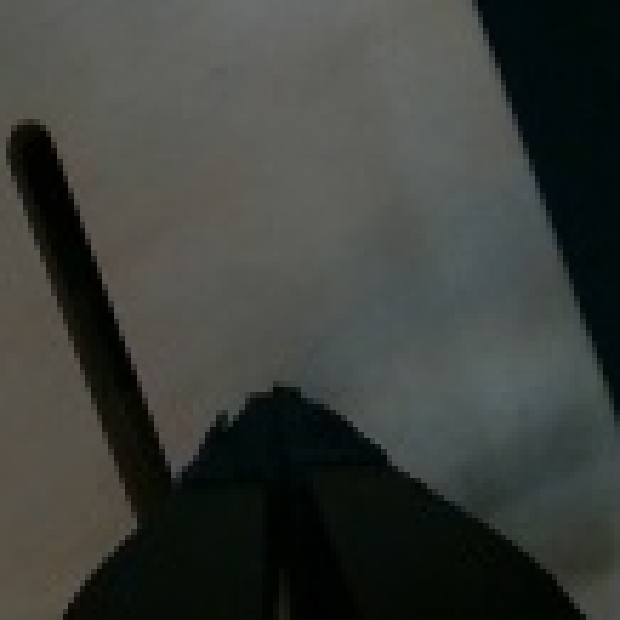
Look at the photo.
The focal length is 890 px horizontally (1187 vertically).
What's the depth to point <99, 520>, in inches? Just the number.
5.5
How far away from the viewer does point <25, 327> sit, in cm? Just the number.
13.9
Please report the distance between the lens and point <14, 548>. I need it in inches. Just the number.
5.5
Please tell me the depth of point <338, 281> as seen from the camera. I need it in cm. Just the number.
14.0
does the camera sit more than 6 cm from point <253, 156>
Yep
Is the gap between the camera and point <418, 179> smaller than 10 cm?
Nope
